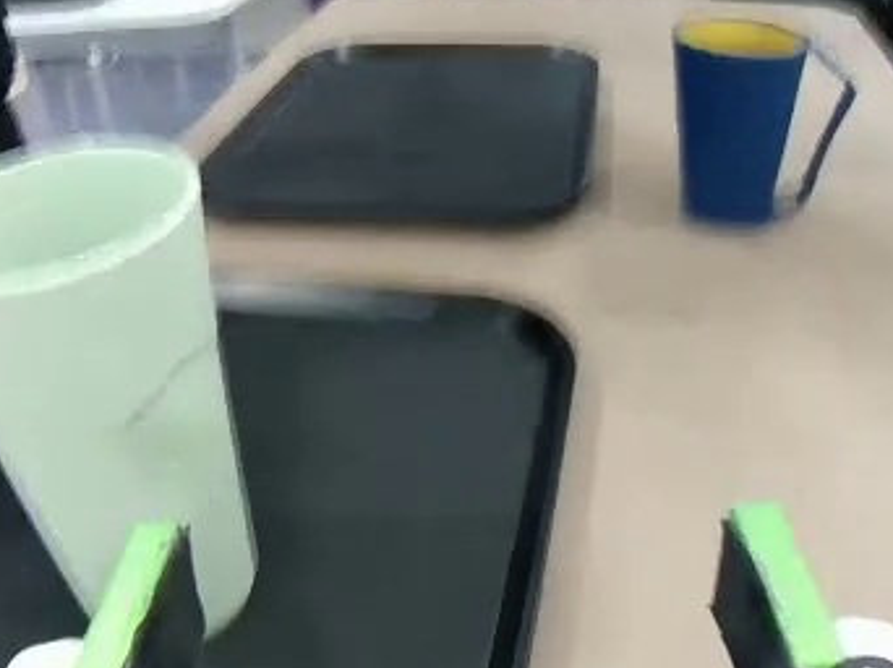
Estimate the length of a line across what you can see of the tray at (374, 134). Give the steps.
True size: about 26.1 cm
Edges: (237, 129), (592, 139)
Size in pixels = sqrt((592 - 237)^2 + (139 - 129)^2) = 355 px
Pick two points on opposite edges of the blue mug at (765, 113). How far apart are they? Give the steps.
True size: about 11.8 cm
Edges: (765, 24), (765, 223)
Size in pixels = 223 - 24 = 199 px
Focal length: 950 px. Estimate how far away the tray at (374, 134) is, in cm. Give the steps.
Distance = focal length * true size / size in pixels = 950 * 26.1 / 355 = 69.8 cm
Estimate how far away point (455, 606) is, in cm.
32.0
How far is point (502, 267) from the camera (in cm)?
52.1
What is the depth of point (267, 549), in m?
0.345
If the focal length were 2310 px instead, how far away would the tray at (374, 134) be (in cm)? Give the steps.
Distance = focal length * true size / size in pixels = 2310 * 26.1 / 355 = 169.8 cm
